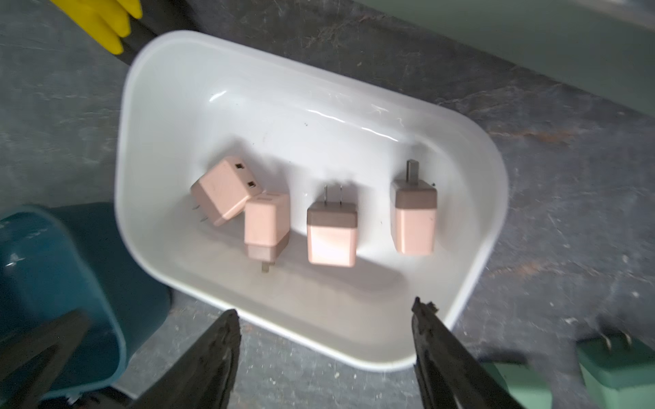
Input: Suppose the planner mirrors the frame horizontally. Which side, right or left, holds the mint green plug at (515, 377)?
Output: left
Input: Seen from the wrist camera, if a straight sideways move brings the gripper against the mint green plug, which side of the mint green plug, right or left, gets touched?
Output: left
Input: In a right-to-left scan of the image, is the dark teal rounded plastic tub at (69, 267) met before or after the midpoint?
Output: after
